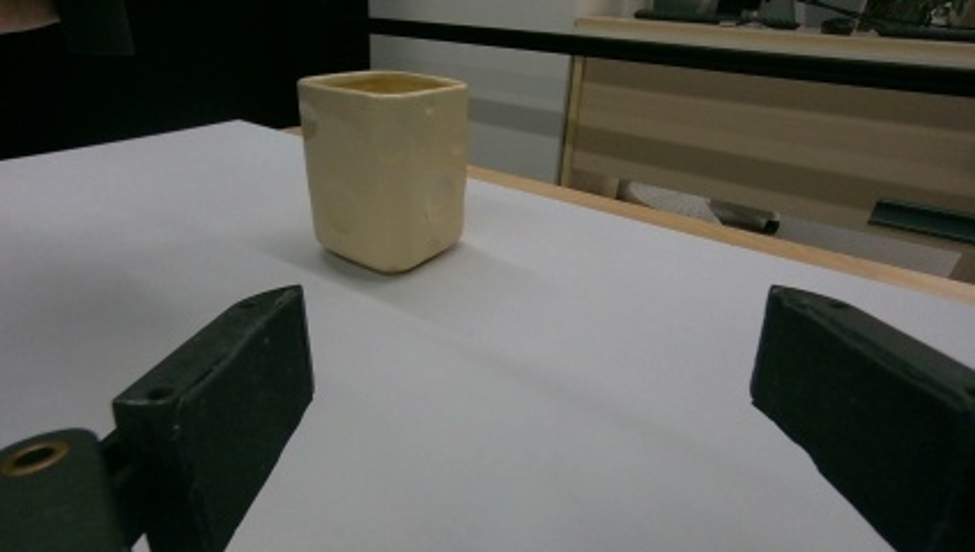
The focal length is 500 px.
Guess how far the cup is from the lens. 262 mm
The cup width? 97 mm
